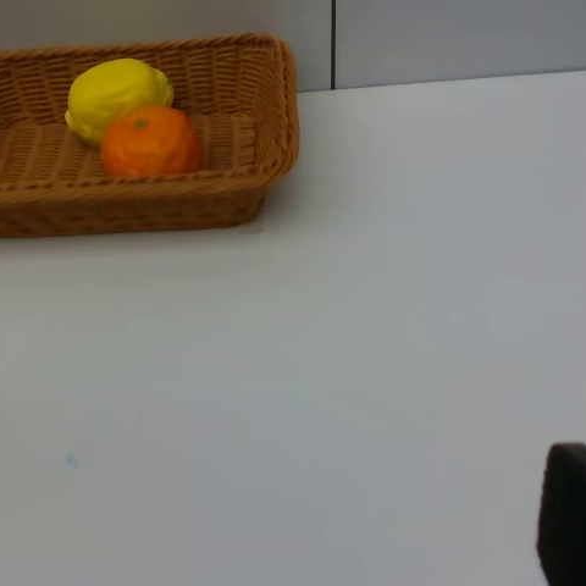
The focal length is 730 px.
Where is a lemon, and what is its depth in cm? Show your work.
Pixel: (121, 86)
Edges: (66, 119), (160, 71)
Apparent span = √((160 − 66)² + (119 − 71)²) = 106 px
True span ≈ 8.4 cm
Depth = focal length × true span ÷ apparent span = 730 × 8.4 ÷ 106 = 57.8 cm
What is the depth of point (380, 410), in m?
0.439
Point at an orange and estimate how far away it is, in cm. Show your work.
Pixel: (153, 139)
Edges: (102, 144), (197, 137)
Apparent span = √((197 − 102)² + (144 − 137)²) = 95 px
True span ≈ 7.0 cm
Depth = focal length × true span ÷ apparent span = 730 × 7.0 ÷ 95 = 53.8 cm
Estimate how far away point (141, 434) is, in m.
0.446
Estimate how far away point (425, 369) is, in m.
0.456
